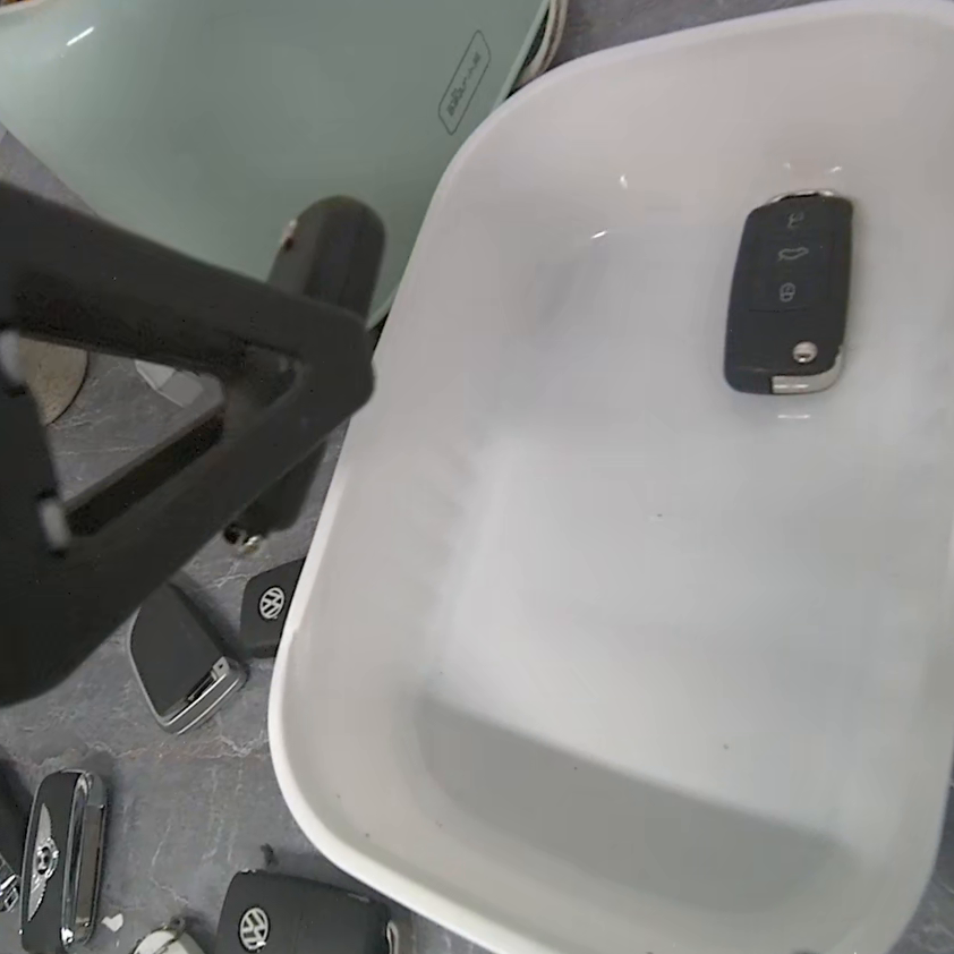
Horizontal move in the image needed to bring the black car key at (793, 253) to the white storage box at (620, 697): left.
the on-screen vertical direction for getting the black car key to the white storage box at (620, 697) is down
